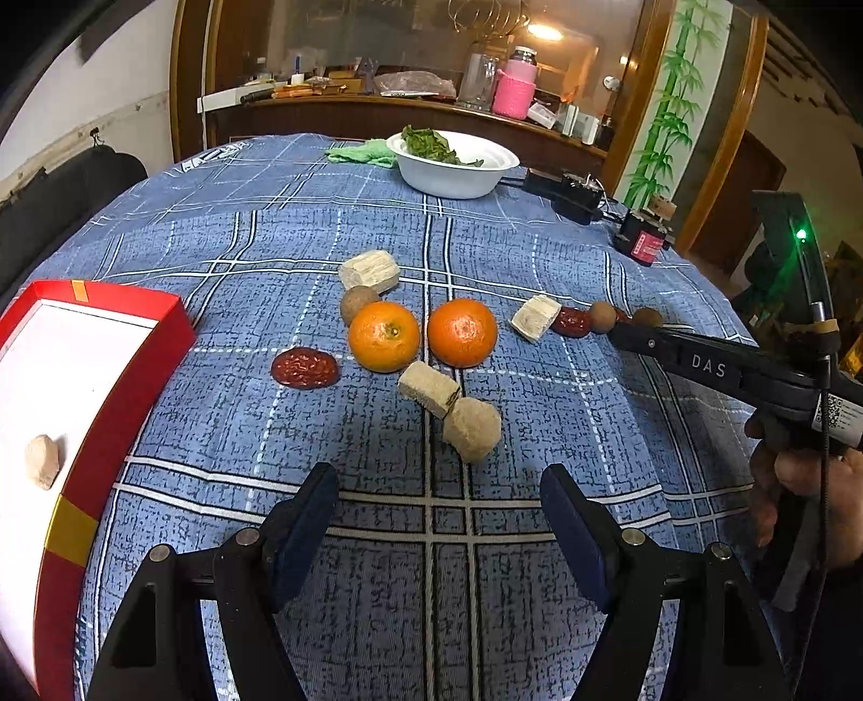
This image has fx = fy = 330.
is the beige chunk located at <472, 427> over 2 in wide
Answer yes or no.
no
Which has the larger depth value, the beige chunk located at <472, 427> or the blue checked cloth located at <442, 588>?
the beige chunk
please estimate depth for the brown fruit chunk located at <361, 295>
about 16.3 cm
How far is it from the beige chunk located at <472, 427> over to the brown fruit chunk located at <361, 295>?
about 8.8 cm
